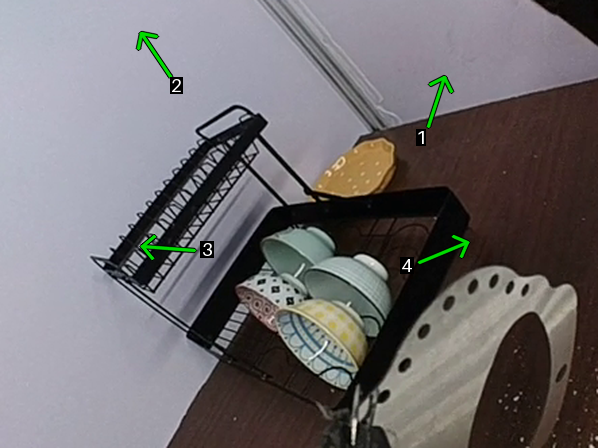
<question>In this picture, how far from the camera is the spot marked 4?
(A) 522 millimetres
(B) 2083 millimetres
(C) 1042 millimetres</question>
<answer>(A)</answer>
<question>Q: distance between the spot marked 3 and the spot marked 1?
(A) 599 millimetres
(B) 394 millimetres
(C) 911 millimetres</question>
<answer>(A)</answer>
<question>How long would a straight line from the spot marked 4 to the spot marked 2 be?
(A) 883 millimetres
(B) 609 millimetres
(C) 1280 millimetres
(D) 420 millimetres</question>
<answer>(B)</answer>
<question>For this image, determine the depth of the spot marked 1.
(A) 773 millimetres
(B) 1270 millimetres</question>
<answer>(A)</answer>
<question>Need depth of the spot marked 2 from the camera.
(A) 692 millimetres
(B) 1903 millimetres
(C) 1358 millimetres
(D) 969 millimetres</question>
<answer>(A)</answer>
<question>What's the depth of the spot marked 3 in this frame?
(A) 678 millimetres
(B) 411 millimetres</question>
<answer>(A)</answer>
